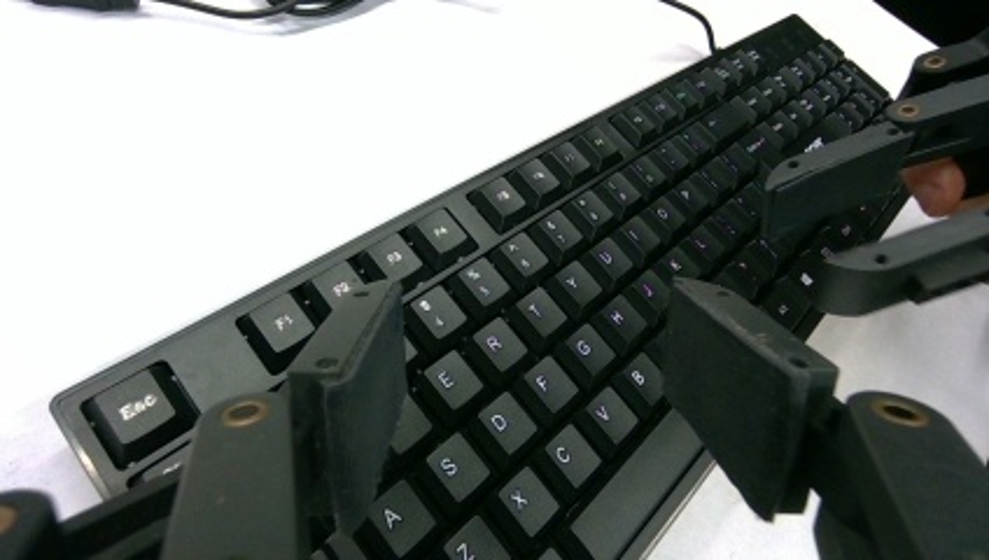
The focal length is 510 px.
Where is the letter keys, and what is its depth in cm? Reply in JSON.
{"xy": [537, 311], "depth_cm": 16.4}
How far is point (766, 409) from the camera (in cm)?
7.2
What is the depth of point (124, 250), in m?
0.157
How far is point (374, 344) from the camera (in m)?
0.084
